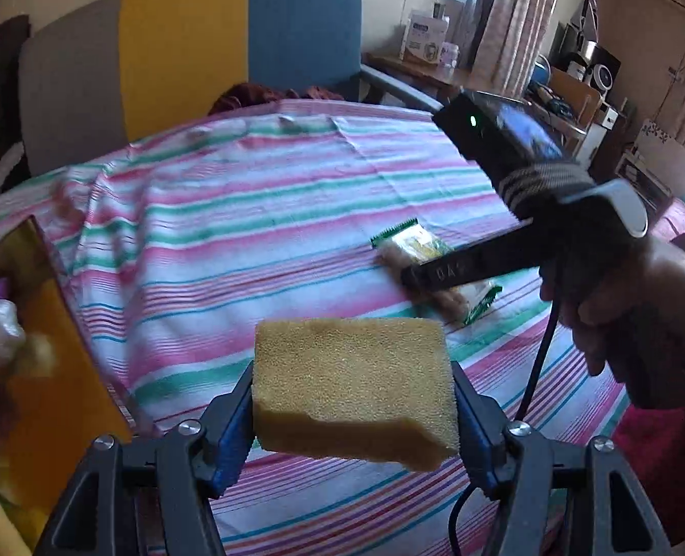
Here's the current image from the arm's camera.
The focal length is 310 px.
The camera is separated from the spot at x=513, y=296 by 260 mm.
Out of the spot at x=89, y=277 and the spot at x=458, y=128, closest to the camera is the spot at x=458, y=128.
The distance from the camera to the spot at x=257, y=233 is 271 mm.
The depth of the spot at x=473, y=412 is 78 mm.
